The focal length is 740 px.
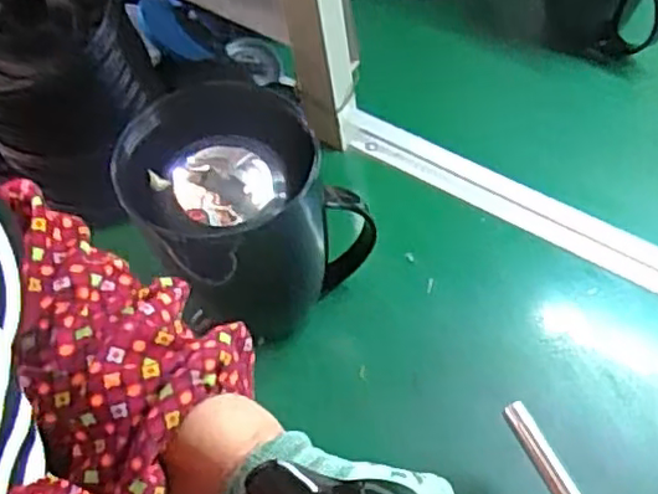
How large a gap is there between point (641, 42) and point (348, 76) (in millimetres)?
320

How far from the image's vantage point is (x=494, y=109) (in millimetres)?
840

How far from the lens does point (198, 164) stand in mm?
524

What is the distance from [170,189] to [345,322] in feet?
0.640

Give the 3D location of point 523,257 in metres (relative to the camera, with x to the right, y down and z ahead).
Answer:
(0.175, 0.010, 0.642)

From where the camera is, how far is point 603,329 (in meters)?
0.593

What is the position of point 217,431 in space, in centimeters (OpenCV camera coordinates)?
(-5.1, 8.9, 35.4)

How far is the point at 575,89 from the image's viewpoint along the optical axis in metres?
0.795

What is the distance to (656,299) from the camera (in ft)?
1.988

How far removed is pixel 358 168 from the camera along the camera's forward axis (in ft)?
2.351

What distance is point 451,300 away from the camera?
2.081 ft

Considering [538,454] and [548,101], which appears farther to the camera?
[548,101]

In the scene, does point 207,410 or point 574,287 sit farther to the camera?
point 574,287

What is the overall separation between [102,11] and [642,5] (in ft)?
1.645

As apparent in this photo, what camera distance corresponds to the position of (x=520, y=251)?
0.647 meters

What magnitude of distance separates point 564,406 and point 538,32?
464 mm

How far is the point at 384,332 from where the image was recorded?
62.8 centimetres

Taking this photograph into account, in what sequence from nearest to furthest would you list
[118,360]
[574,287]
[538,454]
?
[118,360] → [538,454] → [574,287]

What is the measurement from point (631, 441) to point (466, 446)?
0.130 m

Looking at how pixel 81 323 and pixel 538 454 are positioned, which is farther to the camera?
pixel 538 454

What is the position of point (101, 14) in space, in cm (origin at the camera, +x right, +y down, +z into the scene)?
(-16.1, -16.6, 60.3)

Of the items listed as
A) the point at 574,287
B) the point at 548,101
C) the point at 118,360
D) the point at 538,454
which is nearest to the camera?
the point at 118,360
